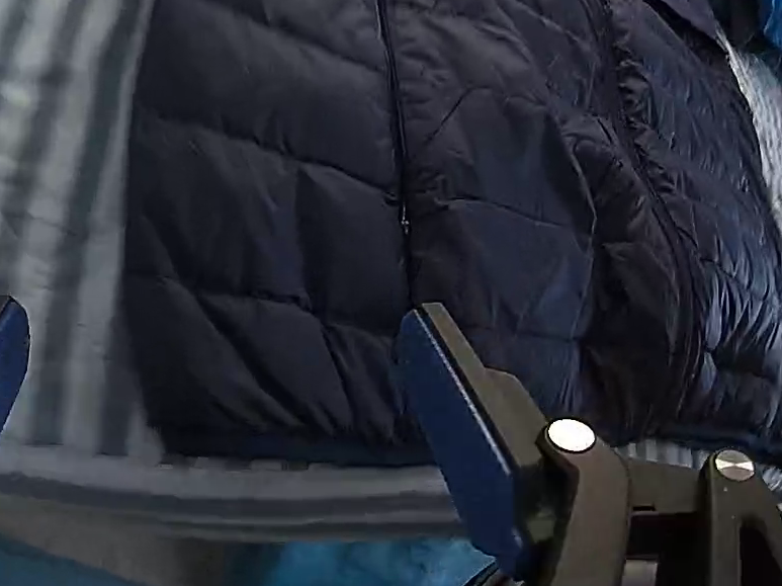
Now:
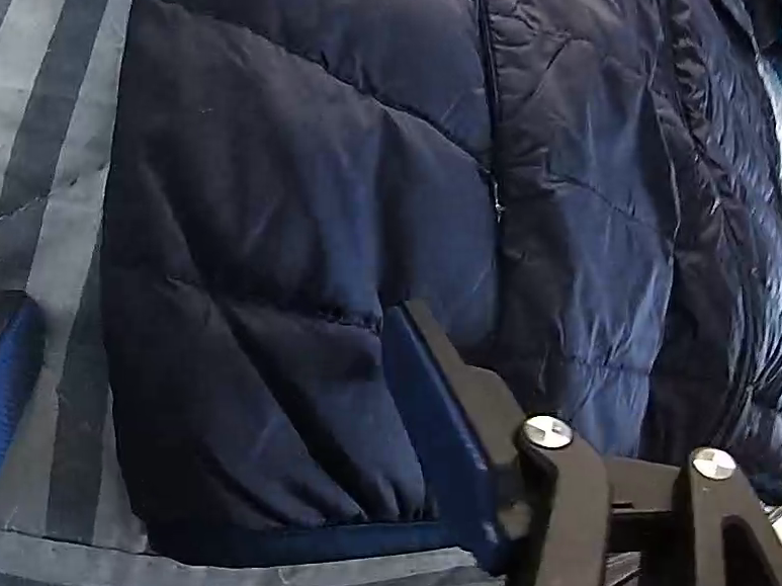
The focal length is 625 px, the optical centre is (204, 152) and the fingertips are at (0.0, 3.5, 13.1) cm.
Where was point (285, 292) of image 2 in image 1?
[233, 284]
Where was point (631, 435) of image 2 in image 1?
[558, 387]
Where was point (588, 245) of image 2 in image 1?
[486, 243]
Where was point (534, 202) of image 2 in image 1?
[434, 216]
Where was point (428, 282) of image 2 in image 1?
[342, 275]
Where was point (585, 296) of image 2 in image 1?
[483, 279]
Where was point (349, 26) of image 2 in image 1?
[272, 114]
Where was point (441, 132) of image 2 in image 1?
[349, 175]
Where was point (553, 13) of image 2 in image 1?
[459, 70]
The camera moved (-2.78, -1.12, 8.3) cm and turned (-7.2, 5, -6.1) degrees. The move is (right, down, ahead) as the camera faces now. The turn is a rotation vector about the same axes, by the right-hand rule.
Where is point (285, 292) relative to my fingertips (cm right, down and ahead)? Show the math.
In image 1: (233, 284)
Lens distortion: small
Corrected for the turn = (233, 284) rotated by (7.2, -5, 6.1) degrees = (169, 203)
Parallax in x = 169 - 285 = -116 px
Pixels from centre = 169 - 204 = -35 px
Depth = (focal length * move right - pixels from centre * move ahead) / parallax = (625 * (-2.78) - (-35) * 8.3) / (-116) = (-1737.5 - (-290.5)) / (-116) = -1447 / (-116) = 12.5 cm
Right of the camera = (x - centre x) * depth / focal length = (285 - 204) * 12.5 / 625 = 1.6 cm
Down from the camera = (y - centre y) * depth / focal length = (292 - 152) * 12.5 / 625 = 2.8 cm
Offset = (right, down, depth) - fingertips = (1.6, 2.8, 12.5) - (0.0, 3.5, 13.1) = (1.6, -0.7, -0.6) cm
If I closed now, would that point be between the fingertips? yes
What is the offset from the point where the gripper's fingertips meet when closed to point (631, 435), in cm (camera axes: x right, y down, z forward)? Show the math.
In image 1: (558, 387)
Lens distortion: too large to triangulate
Estimated depth: about 16.9 cm
Right of the camera: about 15.4 cm
Down from the camera: about 10.2 cm
Offset = (right, down, depth) - fingertips = (15.4, 10.2, 16.9) - (0.0, 3.5, 13.1) = (15.4, 6.7, 3.8) cm
If I closed now, would that point be between the fingertips? no
